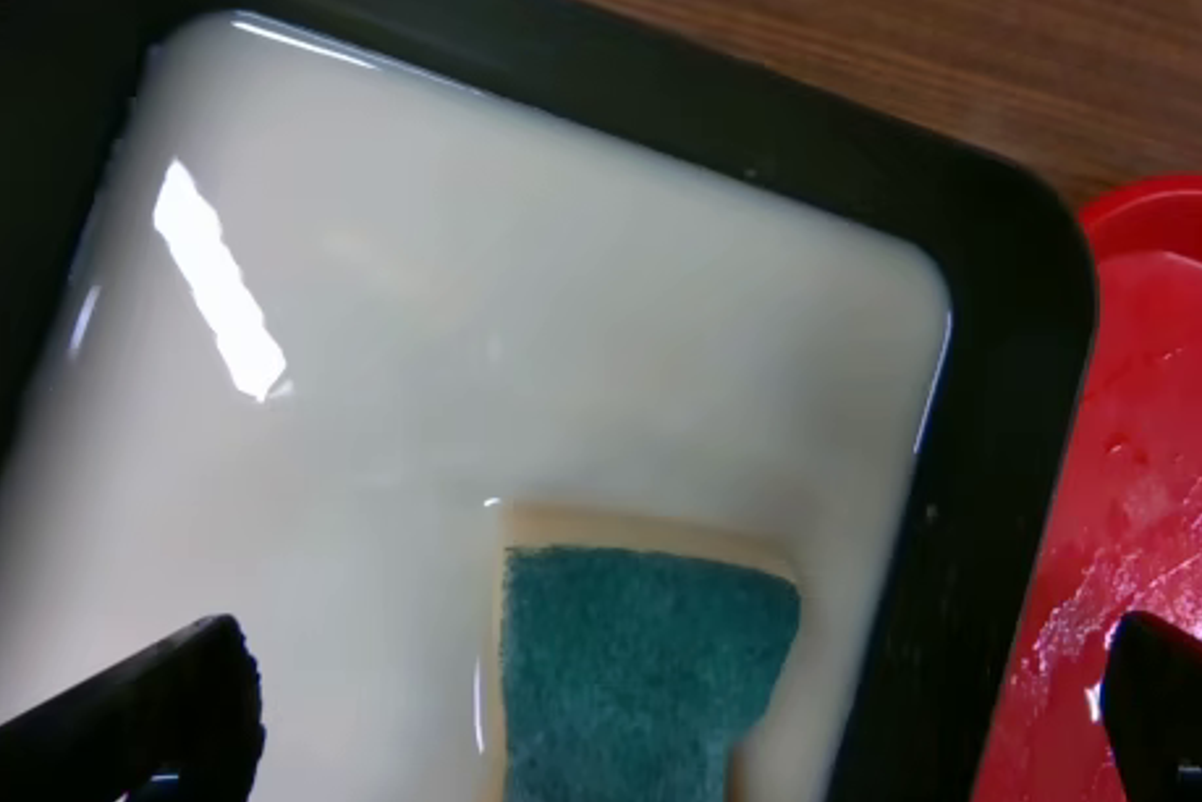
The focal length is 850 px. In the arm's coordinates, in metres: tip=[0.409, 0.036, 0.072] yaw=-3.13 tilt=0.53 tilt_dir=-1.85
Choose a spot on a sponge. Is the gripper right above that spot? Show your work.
Sponge: at (648, 604)
Where the gripper would land: (627, 573)
Gap right in the picture ≈ 0.003 m
Gap up in the picture ≈ -0.006 m
Picture right, in the arm's axes = (cos(yaw), sin(yaw)) = (cos(-3.13), sin(-3.13)) = (-1.000, -0.012)
Picture up, in the arm's axes = (-sin(yaw), cos(yaw)) = (0.012, -1.000)
Move = gap right × picture right + gap up × picture up = 0.003 × (-1.000, -0.012) + (-0.006) × (0.012, -1.000) = (-0.003, 0.006) m
Target = tip + move = (0.409, 0.036) + (-0.003, 0.006) = (0.406, 0.042) m
Length of the move = √((-0.003)² + 0.006²) = 0.007 m
Lined up (within 0.02 m)? 0.007 < 0.02, so yes
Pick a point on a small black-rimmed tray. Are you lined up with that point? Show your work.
Small black-rimmed tray: at (462, 197)
Where the gripper would land: (627, 573)
Gap right in the picture ≈ -0.031 m
Gap up in the picture ≈ 0.069 m
Picture right, in the arm's axes = (cos(yaw), sin(yaw)) = (cos(-3.13), sin(-3.13)) = (-1.000, -0.012)
Picture up, in the arm's axes = (-sin(yaw), cos(yaw)) = (0.012, -1.000)
Move = gap right × picture right + gap up × picture up = -0.031 × (-1.000, -0.012) + 0.069 × (0.012, -1.000) = (0.032, -0.069) m
Target = tip + move = (0.409, 0.036) + (0.032, -0.069) = (0.441, -0.033) m
Length of the move = √(0.032² + (-0.069)²) = 0.076 m
Lined up (within 0.02 m)? 0.076 ≥ 0.02, so no
